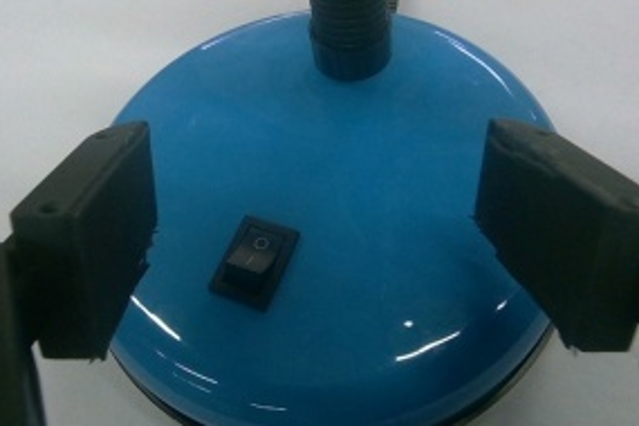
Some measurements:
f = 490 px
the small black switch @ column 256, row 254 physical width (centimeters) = 1.4
